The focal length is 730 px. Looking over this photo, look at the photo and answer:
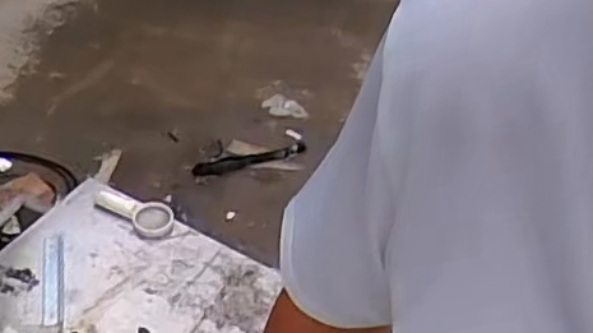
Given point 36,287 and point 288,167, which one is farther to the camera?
point 288,167

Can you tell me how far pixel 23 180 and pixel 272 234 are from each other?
0.795 metres

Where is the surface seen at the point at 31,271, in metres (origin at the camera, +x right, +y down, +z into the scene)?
(-0.446, 0.176, 1.229)

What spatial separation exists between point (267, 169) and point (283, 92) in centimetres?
46.8

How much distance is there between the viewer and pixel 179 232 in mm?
1317

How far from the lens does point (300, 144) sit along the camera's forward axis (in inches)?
99.84

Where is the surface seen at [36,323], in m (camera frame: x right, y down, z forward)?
(-0.411, 0.248, 1.156)

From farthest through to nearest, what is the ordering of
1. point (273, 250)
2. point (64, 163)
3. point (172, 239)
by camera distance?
point (64, 163)
point (273, 250)
point (172, 239)

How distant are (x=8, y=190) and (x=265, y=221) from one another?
774mm

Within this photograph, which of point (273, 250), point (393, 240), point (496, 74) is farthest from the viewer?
point (273, 250)

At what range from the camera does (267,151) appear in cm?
255.4

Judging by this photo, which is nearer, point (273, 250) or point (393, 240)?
point (393, 240)

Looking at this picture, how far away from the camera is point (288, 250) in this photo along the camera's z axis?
440 millimetres

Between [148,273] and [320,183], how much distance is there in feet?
2.979

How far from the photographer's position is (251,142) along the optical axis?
2562 millimetres

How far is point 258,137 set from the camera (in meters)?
2.594

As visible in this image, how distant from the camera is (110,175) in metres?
2.519

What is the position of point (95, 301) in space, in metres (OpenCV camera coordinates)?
(-0.329, 0.220, 1.194)

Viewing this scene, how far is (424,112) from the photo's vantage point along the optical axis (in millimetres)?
265

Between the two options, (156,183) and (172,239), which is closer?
(172,239)

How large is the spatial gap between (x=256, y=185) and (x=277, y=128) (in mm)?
329

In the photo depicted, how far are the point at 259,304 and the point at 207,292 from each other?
0.091 meters

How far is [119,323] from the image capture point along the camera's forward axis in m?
1.170
